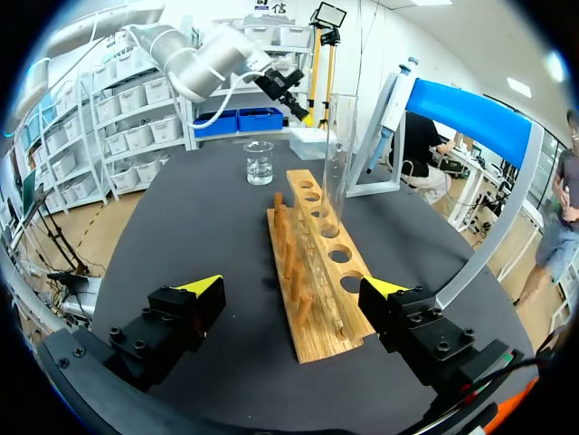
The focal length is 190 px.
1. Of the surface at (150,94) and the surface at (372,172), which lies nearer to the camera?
the surface at (372,172)
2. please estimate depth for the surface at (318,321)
0.175 m
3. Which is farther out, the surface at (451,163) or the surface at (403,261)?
the surface at (451,163)
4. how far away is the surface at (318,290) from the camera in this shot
0.203 m
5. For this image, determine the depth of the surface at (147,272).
0.213 m
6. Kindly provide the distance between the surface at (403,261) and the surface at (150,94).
2.100 m
